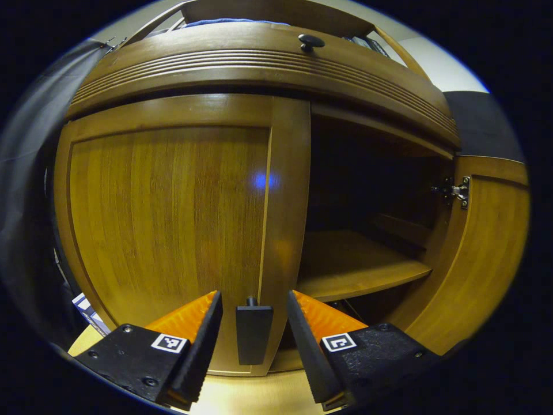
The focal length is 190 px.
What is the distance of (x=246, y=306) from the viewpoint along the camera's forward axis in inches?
5.08

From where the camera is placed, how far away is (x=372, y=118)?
139mm

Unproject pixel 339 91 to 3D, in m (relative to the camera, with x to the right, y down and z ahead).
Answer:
(0.056, -0.108, 0.119)

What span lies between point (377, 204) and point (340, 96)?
12.45 inches

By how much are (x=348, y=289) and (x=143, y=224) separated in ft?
0.720

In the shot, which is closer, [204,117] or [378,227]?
[204,117]

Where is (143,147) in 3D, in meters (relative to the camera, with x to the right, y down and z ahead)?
(-0.100, -0.053, 0.107)

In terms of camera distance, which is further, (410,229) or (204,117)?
(410,229)

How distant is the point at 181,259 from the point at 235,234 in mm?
53

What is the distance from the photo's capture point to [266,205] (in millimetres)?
136

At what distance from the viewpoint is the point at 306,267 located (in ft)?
0.767

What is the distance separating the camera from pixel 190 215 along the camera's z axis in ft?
0.421

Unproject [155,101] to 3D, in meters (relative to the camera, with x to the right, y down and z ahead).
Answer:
(-0.090, -0.096, 0.098)

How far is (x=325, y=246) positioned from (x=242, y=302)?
0.203 m

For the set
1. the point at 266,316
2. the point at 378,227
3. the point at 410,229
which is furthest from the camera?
the point at 378,227

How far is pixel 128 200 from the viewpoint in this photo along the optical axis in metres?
0.113

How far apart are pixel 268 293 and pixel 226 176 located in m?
0.122

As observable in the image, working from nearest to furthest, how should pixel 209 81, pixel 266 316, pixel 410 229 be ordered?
pixel 209 81 → pixel 266 316 → pixel 410 229

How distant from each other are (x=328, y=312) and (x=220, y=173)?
0.132 metres

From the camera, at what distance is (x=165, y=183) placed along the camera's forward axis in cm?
11.8

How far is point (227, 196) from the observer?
131 mm

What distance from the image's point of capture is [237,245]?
14.1 centimetres
